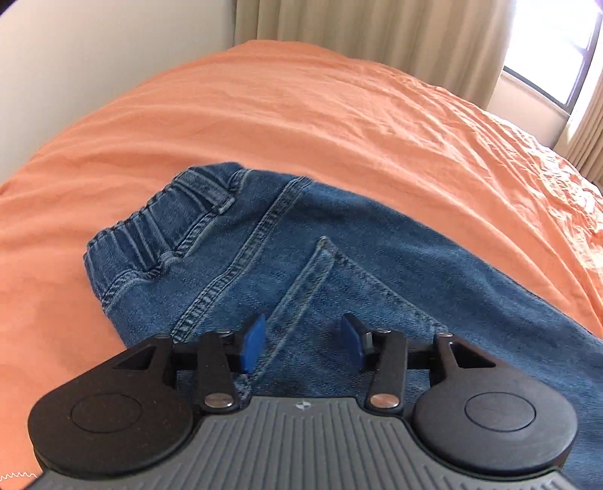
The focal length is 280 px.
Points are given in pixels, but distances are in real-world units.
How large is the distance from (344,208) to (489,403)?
0.554ft

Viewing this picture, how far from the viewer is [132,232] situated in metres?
0.17

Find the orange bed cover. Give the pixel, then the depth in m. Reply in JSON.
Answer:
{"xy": [302, 113], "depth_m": 0.353}

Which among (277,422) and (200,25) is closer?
(277,422)

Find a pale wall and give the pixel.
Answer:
(94,57)

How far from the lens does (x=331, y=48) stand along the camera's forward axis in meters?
1.11

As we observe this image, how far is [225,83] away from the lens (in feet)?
1.28

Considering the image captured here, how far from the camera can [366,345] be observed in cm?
9.7

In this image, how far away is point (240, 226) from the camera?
0.19 m

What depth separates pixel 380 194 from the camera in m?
0.27

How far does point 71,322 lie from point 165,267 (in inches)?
3.47

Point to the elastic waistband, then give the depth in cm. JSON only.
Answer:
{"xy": [151, 234], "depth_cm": 17.6}

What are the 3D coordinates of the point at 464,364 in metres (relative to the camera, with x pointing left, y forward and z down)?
(-0.055, 0.077, 0.039)

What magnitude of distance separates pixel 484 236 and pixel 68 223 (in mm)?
430

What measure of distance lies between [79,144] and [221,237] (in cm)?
28.5

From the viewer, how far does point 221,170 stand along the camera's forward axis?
0.21 m

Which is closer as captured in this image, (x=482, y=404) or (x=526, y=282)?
(x=482, y=404)

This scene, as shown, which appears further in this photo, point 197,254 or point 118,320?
point 197,254

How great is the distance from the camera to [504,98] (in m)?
1.04

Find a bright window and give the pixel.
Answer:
(558, 45)

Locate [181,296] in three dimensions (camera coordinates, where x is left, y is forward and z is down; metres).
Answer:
(0.072, 0.149, 0.027)
